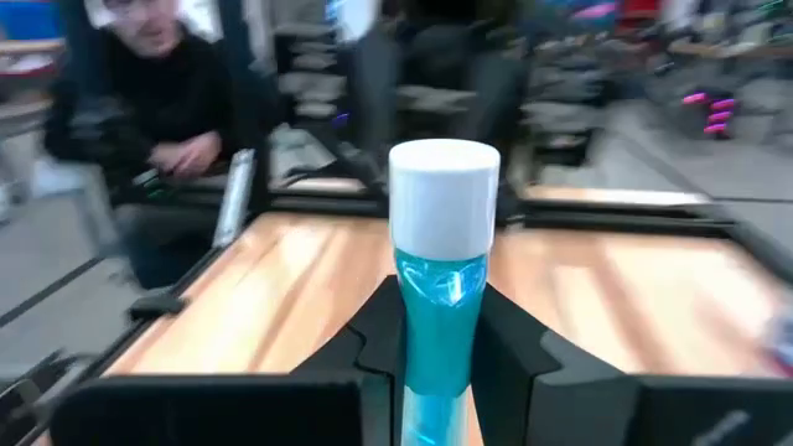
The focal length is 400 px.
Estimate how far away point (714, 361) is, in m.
0.385
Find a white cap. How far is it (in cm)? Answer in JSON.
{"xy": [441, 169], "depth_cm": 7.4}
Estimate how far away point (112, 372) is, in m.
0.375
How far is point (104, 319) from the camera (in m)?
1.724
